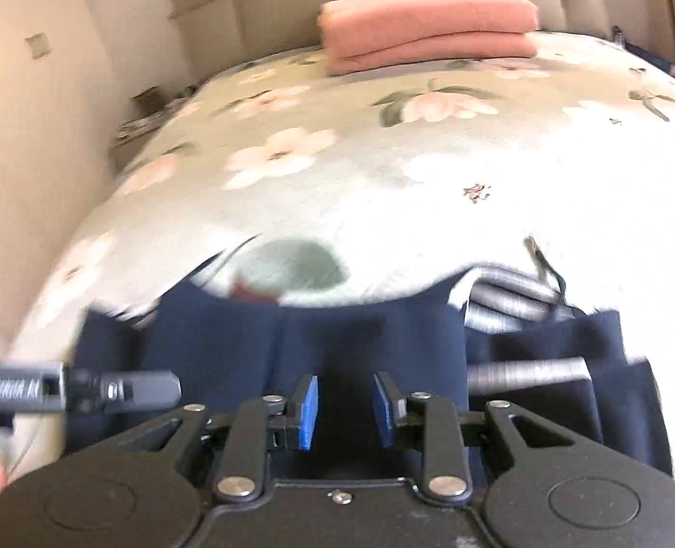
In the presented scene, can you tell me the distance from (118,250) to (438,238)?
456 mm

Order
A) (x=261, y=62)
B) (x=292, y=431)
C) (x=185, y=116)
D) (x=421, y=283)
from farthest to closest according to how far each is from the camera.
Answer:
1. (x=261, y=62)
2. (x=185, y=116)
3. (x=421, y=283)
4. (x=292, y=431)

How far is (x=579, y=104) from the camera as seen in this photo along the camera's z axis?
50.9 cm

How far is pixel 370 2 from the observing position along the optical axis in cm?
82.0

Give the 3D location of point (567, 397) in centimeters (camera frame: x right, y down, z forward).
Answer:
(13.1, 6.9, 16.3)

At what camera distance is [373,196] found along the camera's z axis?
0.405m

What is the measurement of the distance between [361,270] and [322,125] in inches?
15.11

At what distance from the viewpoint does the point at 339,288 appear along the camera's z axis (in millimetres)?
317

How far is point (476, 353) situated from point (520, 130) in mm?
424

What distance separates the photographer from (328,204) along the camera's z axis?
0.414 m

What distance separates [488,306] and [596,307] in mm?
102

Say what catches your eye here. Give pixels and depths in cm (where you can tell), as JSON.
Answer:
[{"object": "beige wall", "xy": [16, 160]}, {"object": "folded pink blanket", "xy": [429, 23], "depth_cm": 74.3}, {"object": "pale green bedspread", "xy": [364, 188], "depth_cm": 42.0}]

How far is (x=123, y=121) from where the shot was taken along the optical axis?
154.6 centimetres

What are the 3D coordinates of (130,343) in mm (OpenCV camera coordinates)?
(-178, 57, 267)

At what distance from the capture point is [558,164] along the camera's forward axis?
0.382 meters

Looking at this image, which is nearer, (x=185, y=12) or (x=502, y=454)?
(x=502, y=454)

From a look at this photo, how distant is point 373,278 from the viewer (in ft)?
1.034

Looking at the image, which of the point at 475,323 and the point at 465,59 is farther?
the point at 465,59
